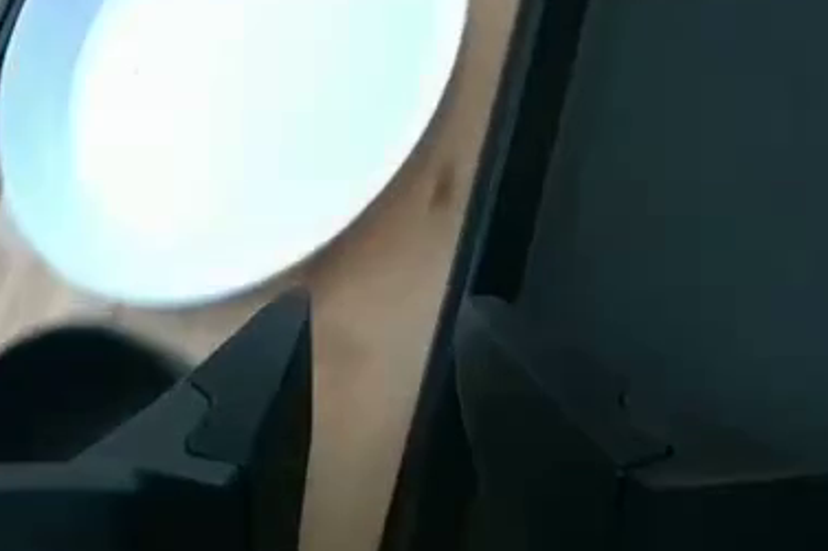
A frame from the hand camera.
- What is the current distance between the fingertips and the white plate at column 238, row 45? Give it in meters.
- approximately 0.327m
